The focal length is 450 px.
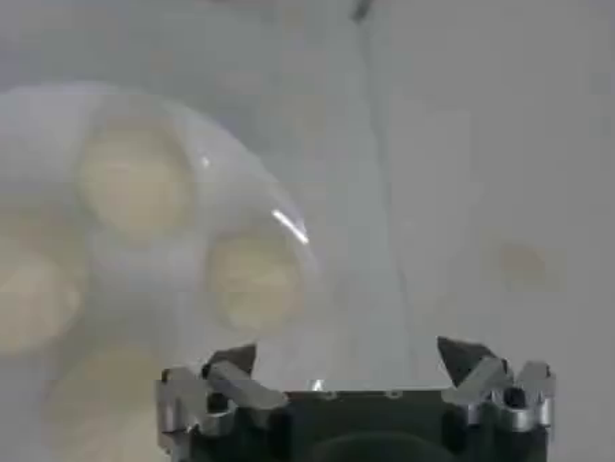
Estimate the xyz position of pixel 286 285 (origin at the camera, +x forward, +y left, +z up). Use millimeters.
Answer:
(387, 17, -47)

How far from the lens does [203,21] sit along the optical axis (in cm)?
41.2

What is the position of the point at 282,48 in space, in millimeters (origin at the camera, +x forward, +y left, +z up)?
(476, 25, 191)

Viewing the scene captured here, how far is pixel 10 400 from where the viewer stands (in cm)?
24.6

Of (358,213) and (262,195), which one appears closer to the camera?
(262,195)

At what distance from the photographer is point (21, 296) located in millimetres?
260

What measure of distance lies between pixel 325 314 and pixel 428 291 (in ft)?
0.491

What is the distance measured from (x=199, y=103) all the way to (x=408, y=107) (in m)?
0.264

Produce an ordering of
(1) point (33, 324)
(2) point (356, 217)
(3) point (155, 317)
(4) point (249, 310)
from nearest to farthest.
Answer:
1. (1) point (33, 324)
2. (3) point (155, 317)
3. (4) point (249, 310)
4. (2) point (356, 217)

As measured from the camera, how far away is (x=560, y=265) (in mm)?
397

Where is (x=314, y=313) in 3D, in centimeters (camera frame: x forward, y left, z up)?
(40.4, -0.7, -7.4)

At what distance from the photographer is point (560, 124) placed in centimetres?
40.6

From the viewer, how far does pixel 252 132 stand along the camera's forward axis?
16.47 inches

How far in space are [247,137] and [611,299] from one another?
0.349 m

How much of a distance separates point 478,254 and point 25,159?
1.313 ft

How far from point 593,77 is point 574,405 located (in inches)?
11.55

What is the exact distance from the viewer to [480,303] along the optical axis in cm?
45.5

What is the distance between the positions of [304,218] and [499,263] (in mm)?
202

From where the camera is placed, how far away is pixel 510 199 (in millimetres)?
438

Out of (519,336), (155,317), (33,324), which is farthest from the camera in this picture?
(519,336)

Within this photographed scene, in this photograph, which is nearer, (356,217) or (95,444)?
(95,444)

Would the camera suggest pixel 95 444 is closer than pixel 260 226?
Yes

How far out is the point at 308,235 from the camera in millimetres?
436
